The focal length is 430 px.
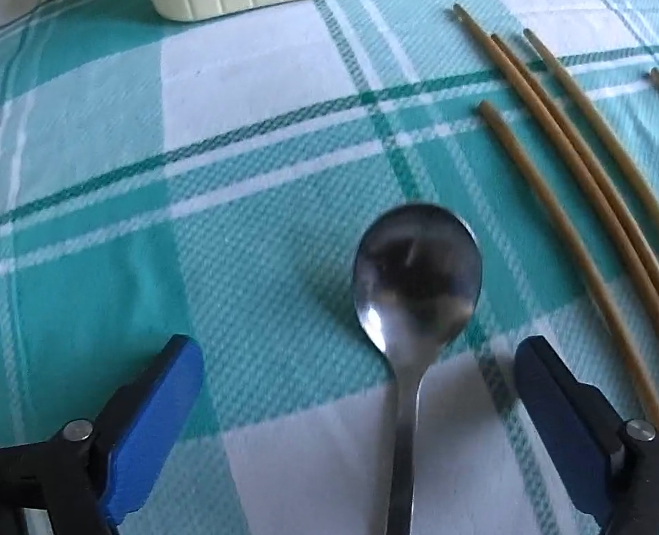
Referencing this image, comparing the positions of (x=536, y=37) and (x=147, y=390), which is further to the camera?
(x=536, y=37)

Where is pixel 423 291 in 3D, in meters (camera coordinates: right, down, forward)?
(0.024, 0.006, 0.110)

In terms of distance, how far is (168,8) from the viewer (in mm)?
166

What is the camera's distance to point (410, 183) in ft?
0.45

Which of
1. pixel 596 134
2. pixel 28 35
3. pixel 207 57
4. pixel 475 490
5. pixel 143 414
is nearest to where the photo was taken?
pixel 143 414

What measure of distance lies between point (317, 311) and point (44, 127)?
14.9 centimetres

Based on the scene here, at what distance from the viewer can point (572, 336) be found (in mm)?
116

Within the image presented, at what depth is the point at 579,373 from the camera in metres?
0.11

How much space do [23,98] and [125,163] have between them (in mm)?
92

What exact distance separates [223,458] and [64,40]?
22.0 centimetres

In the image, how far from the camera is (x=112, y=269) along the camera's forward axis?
0.13 meters

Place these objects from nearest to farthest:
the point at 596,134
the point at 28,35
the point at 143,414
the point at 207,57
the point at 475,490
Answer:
the point at 143,414
the point at 475,490
the point at 596,134
the point at 207,57
the point at 28,35

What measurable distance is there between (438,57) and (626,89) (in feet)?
0.31

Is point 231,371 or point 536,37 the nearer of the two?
point 231,371

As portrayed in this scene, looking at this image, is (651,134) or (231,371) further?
(651,134)

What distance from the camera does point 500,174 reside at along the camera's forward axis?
137 millimetres

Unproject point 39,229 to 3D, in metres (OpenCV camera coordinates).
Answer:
(-0.111, -0.012, 0.137)

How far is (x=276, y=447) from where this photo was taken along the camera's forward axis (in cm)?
11.1

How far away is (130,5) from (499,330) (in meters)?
0.23

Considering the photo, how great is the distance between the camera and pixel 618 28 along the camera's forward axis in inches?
6.68

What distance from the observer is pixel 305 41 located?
0.539 feet

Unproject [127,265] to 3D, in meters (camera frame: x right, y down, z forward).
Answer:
(-0.067, 0.000, 0.131)

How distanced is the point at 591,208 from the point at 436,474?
4.09 inches
